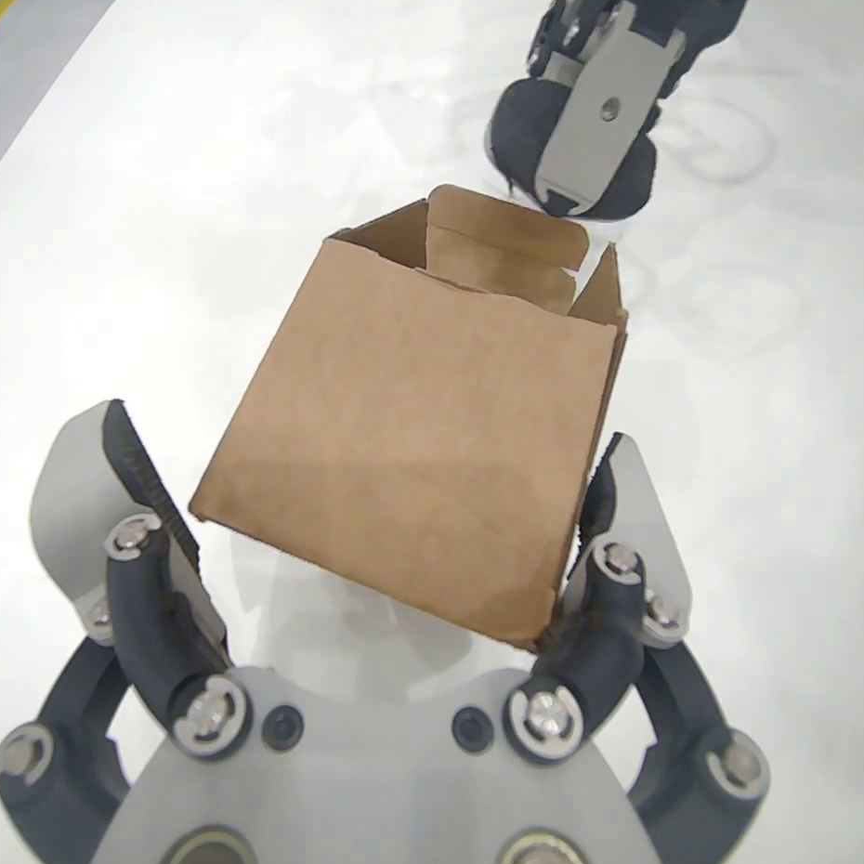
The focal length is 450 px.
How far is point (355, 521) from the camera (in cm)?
9.4
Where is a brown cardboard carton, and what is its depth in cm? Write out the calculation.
Location: (412, 437)
Opposite edges: (279, 327), (592, 455)
Apparent span = √((592 − 279)² + (455 − 327)²) = 338 px
Actual span ≈ 8.1 cm
Depth = focal length × actual span / apparent span = 450 × 8.1 / 338 = 10.8 cm
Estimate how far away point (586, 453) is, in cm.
9.9
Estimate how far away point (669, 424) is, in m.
0.185
